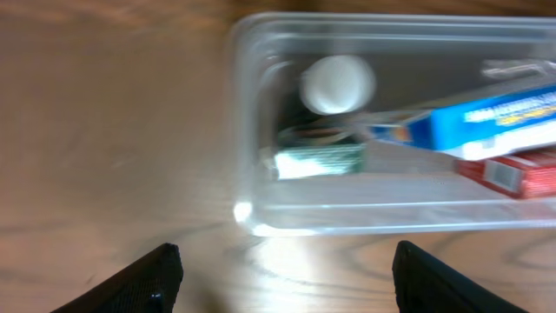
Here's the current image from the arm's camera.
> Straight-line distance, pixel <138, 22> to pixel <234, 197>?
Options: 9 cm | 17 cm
17 cm
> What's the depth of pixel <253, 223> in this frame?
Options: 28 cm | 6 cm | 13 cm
28 cm
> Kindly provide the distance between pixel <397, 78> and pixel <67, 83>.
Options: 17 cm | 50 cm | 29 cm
29 cm
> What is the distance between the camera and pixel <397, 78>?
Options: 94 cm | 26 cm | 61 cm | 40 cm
26 cm
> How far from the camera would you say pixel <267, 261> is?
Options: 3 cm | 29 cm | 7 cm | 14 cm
29 cm
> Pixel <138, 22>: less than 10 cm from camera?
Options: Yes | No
No
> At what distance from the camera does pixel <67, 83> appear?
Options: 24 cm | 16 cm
24 cm
